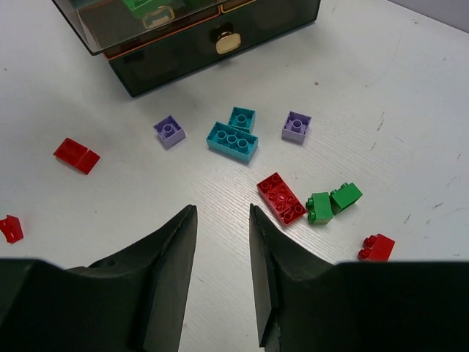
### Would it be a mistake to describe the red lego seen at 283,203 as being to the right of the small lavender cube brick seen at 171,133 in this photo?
No.

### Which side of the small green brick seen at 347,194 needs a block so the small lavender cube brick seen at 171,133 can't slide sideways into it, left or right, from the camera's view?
Left.

